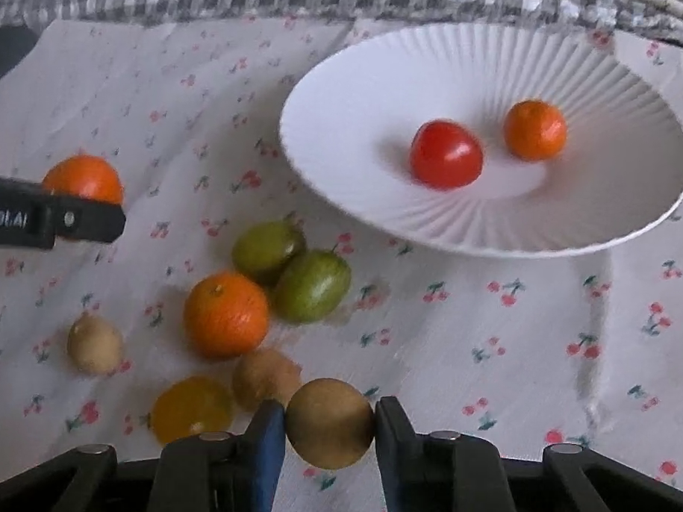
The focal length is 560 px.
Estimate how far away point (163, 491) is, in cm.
7.5
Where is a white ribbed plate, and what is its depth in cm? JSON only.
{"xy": [351, 120], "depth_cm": 30.0}
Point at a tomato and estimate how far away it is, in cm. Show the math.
Position in the image: (446, 154)
Edges: (410, 154), (483, 154)
Size in the image = 483 - 410 = 73 px
Real size ~ 3.7 cm
Depth = focal length * real size / size in the image = 560 * 3.7 / 73 = 28.4 cm
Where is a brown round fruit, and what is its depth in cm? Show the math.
Position in the image: (331, 416)
Edges: (329, 379), (329, 469)
Size in the image = 469 - 379 = 90 px
Real size ~ 2.2 cm
Depth = focal length * real size / size in the image = 560 * 2.2 / 90 = 13.7 cm
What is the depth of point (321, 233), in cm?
28.0
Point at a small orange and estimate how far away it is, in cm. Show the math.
Position in the image: (227, 309)
Edges: (183, 314), (269, 314)
Size in the image = 269 - 183 = 86 px
Real size ~ 3.6 cm
Depth = focal length * real size / size in the image = 560 * 3.6 / 86 = 23.4 cm
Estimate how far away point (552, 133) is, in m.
0.273
